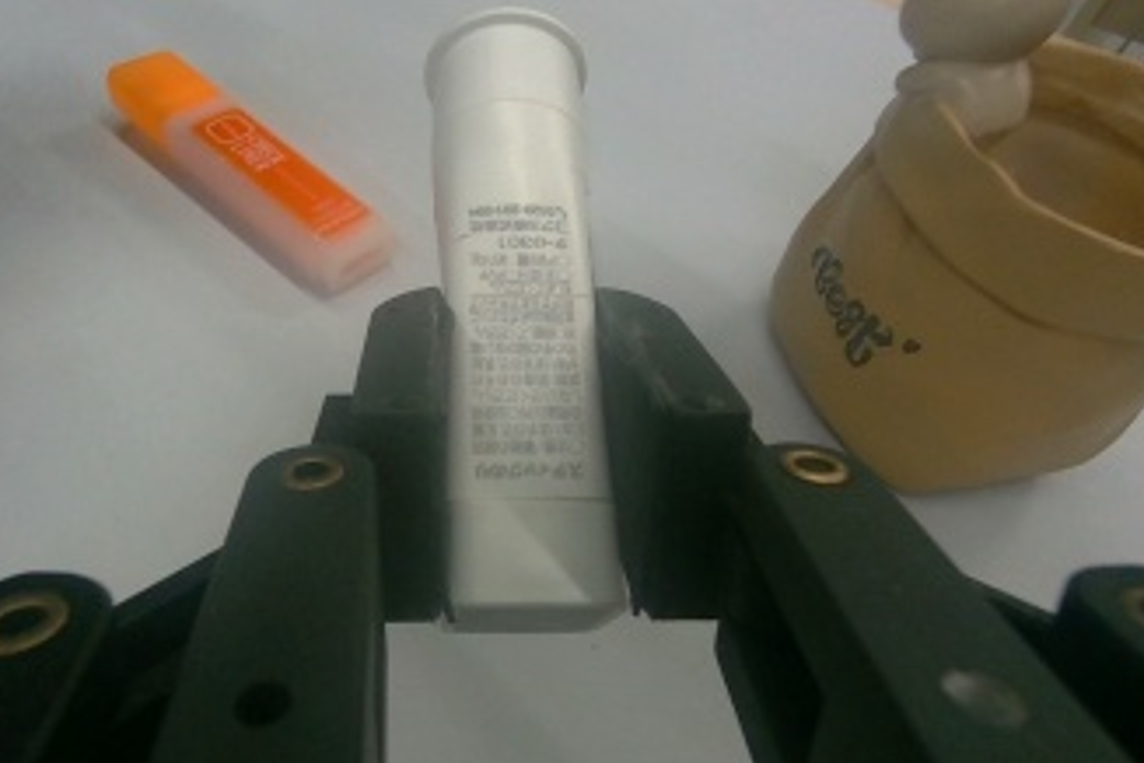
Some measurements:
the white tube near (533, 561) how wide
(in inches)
0.6 inches

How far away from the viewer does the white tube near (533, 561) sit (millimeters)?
Its depth is about 80 millimeters.

